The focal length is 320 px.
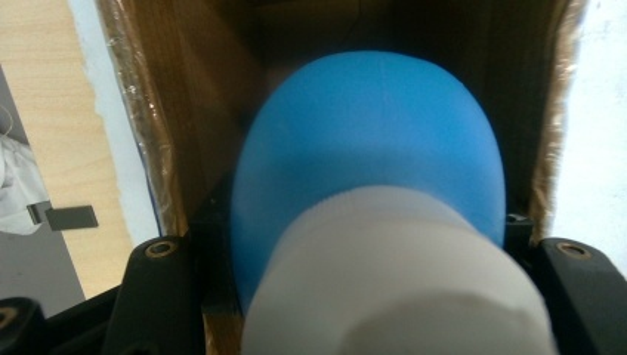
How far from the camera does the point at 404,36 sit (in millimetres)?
207

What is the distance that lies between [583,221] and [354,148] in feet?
0.880

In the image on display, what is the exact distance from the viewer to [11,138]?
3.002 feet

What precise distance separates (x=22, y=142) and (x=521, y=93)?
123.2cm

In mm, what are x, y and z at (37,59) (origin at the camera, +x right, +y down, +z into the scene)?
(-213, -91, 245)

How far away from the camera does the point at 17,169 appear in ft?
3.016

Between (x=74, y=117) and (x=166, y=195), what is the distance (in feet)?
0.789

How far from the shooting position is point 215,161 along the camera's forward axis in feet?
0.344

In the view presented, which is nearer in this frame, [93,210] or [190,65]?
[190,65]

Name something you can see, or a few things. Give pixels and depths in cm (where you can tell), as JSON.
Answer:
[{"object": "white cap", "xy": [392, 272]}, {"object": "blue bottle", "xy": [370, 148], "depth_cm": 7.4}]

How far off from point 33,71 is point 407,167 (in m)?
0.308

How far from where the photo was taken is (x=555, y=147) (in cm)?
7.3

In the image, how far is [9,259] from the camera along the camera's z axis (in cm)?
104.7

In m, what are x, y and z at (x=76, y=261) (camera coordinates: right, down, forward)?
(-0.226, 0.079, 0.303)

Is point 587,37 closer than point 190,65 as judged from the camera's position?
No

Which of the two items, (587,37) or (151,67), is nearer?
(151,67)

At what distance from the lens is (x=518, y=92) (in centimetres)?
8.1

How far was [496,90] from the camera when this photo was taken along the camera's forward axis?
0.085m
